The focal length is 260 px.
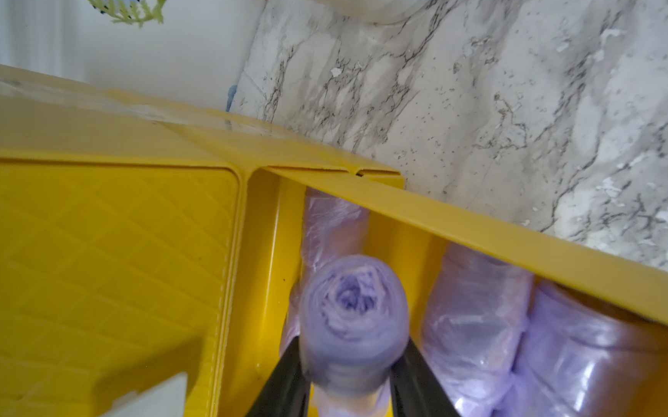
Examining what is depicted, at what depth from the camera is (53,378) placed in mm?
75

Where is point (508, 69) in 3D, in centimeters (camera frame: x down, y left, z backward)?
(-8.7, -11.8, -16.7)

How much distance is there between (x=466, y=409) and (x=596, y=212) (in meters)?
0.134

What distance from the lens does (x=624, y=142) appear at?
5.39 inches

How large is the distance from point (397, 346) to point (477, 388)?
0.184 ft

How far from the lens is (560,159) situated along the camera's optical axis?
0.508 feet

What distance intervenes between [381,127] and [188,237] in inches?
7.25

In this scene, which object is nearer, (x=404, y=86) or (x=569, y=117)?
(x=569, y=117)

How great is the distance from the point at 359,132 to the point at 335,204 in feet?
0.447

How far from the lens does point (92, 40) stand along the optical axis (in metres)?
0.248

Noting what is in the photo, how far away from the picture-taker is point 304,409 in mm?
80

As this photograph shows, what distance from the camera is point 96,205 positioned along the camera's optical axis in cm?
6.9

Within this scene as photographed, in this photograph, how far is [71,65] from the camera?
0.823 feet

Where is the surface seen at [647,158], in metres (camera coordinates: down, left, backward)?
(-0.025, -0.170, -0.132)

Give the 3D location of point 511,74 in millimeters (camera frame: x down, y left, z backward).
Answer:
(-84, -119, -166)

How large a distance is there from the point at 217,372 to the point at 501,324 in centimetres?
12.5

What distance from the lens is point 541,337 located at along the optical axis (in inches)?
3.65

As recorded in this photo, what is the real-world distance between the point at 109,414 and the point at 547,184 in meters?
0.233

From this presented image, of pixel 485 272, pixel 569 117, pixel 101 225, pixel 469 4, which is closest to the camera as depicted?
pixel 101 225

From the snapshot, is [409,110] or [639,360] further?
[409,110]

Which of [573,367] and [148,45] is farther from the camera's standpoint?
[148,45]

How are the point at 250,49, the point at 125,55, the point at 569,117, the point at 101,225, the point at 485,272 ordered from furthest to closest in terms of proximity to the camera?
the point at 250,49
the point at 125,55
the point at 569,117
the point at 485,272
the point at 101,225

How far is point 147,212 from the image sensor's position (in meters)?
0.079
